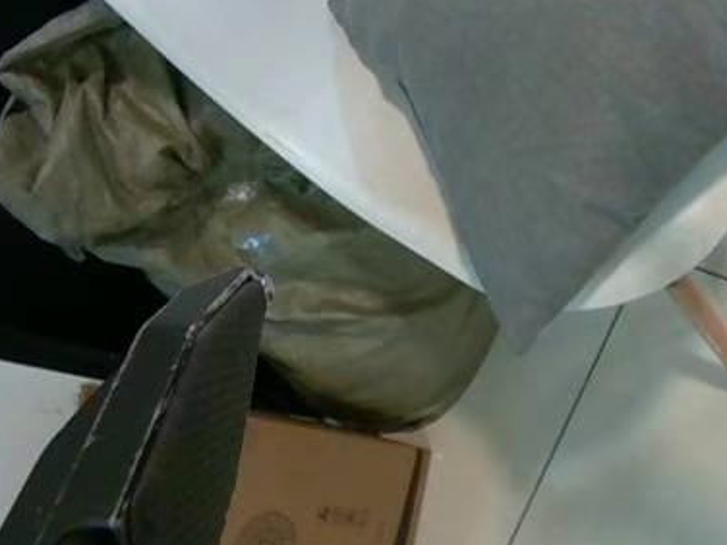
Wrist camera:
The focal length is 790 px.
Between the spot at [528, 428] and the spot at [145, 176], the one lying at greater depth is the spot at [528, 428].
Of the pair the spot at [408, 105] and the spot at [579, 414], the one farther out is the spot at [579, 414].
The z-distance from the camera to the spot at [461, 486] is forty-two inches.
